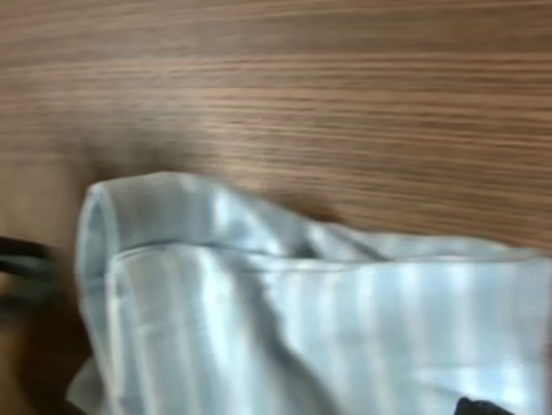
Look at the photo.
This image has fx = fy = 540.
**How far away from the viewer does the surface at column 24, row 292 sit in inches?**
7.4

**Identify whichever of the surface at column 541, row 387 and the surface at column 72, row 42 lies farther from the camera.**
surface at column 72, row 42

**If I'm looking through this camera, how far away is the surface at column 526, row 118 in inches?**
6.6

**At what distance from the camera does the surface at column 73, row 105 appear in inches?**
9.5

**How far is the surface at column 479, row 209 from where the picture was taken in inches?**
6.7

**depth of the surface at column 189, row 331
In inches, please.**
6.0

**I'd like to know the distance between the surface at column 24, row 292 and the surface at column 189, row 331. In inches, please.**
3.0

